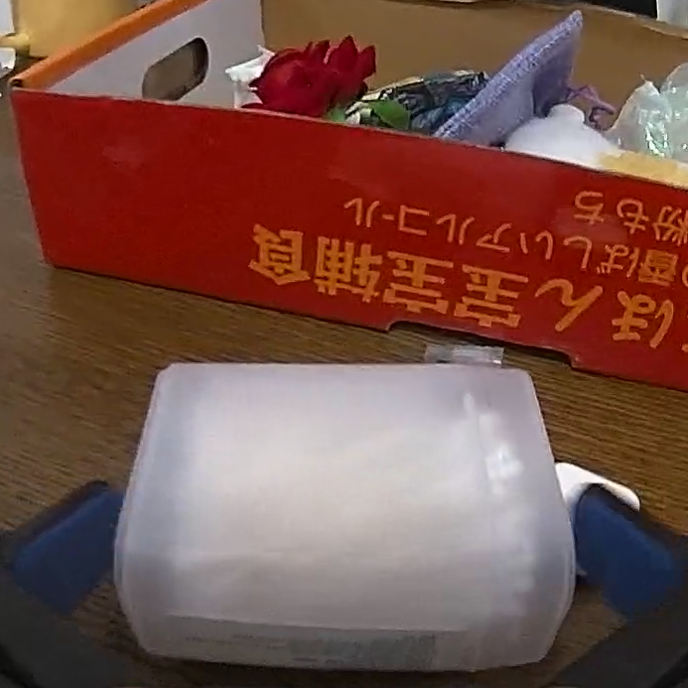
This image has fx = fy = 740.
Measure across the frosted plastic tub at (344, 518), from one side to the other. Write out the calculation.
Physical span ≈ 5.9 cm
Opposite edges: (344, 366), (344, 668)
Span in pixels = 668 - 366 = 302 px
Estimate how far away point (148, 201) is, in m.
0.226
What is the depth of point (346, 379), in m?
0.144
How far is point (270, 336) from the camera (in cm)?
23.3
